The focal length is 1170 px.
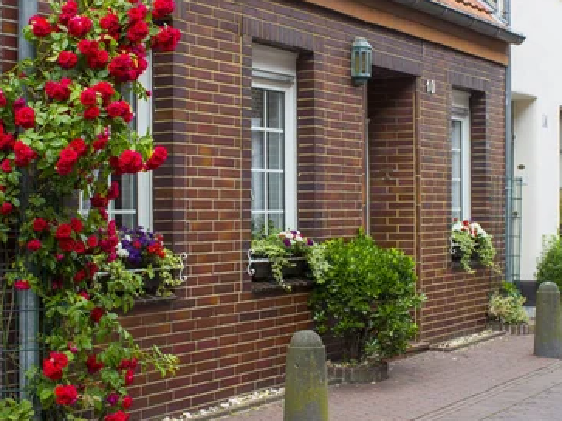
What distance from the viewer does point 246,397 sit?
31.1 ft

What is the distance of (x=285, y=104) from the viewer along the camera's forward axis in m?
10.6

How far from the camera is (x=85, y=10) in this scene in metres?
7.20

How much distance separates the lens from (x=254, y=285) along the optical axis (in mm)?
9618

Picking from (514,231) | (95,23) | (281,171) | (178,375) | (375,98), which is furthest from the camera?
(514,231)

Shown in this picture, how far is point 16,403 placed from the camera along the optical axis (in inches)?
274

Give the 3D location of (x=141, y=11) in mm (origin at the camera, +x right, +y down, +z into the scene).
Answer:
(-827, -1182, 7020)

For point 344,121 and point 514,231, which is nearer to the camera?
point 344,121

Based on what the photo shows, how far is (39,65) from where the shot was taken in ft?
23.5

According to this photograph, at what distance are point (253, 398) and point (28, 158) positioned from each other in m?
3.54

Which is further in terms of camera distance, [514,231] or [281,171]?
[514,231]

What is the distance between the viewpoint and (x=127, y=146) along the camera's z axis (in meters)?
6.88

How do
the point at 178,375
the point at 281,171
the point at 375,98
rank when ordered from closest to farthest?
the point at 178,375, the point at 281,171, the point at 375,98

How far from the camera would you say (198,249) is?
8.91 m

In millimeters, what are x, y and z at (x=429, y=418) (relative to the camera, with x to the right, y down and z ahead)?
(1142, 1600, 8985)

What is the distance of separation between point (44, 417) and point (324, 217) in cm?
405

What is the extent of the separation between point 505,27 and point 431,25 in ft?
6.60

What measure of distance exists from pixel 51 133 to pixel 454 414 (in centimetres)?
418

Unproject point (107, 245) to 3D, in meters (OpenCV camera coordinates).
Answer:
(-1.05, 0.21, 7.18)

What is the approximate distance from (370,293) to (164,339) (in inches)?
80.1

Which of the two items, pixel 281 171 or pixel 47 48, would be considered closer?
pixel 47 48

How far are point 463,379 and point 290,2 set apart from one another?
12.4 feet

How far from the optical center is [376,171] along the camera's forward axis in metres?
12.7
